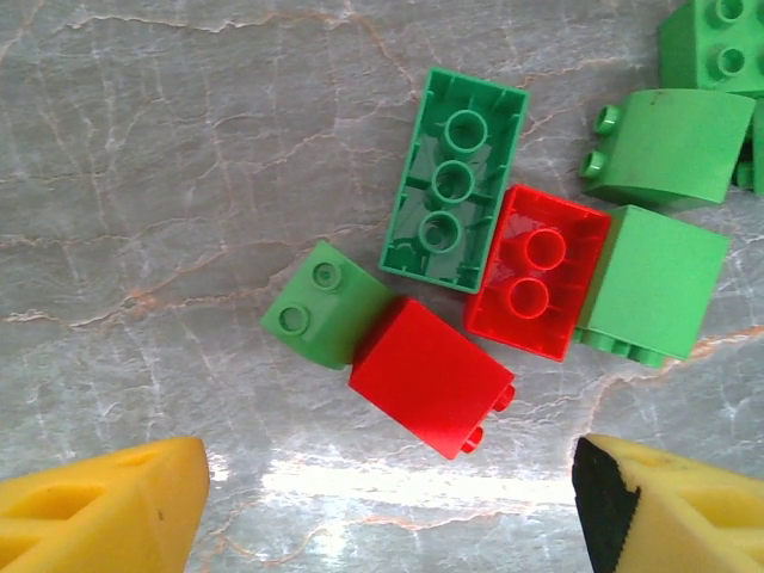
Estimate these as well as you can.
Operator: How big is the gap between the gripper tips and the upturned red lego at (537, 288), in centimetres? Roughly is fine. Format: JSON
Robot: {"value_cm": 8}
